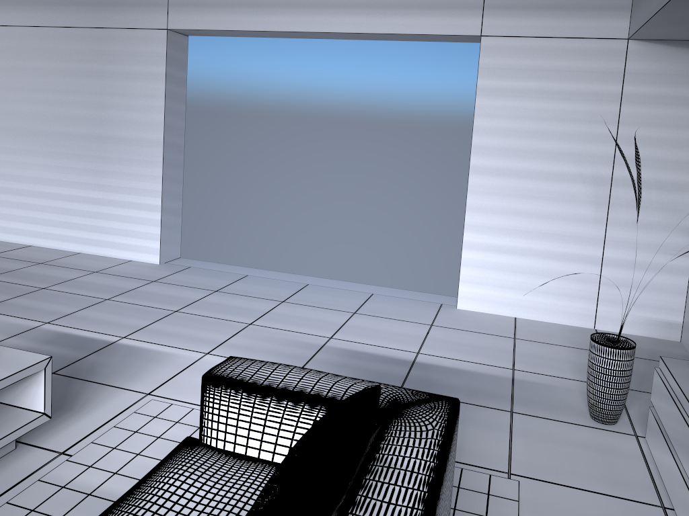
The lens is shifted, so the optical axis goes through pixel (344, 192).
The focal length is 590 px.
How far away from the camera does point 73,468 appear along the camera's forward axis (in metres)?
2.39

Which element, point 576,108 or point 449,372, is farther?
point 576,108

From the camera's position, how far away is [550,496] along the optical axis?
7.93 feet

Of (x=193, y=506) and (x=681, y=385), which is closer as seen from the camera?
(x=193, y=506)

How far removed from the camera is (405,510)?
141cm

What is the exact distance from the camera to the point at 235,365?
2.17 m

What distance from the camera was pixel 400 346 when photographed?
13.1 ft

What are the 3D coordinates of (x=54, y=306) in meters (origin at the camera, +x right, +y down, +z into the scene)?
(-2.12, 0.83, 4.33)

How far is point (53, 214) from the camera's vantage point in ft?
19.8

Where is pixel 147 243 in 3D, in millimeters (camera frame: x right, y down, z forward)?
(-1902, 498, 5731)

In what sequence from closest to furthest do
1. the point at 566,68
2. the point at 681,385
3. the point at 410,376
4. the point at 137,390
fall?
the point at 681,385 → the point at 137,390 → the point at 410,376 → the point at 566,68

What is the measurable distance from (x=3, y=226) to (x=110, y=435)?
4.45 metres

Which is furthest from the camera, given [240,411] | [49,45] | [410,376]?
[49,45]

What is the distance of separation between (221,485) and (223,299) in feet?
9.69

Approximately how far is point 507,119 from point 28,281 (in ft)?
13.5

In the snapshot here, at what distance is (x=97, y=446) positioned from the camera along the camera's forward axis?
256cm

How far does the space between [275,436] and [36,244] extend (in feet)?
16.6

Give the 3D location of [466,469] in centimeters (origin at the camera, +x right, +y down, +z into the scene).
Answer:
(53, 120, 257)

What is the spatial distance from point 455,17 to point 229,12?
2002mm

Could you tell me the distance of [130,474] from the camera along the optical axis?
2.38m

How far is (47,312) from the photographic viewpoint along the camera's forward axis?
4.18 m

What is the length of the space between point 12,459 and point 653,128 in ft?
14.5

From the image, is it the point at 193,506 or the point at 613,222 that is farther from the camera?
the point at 613,222
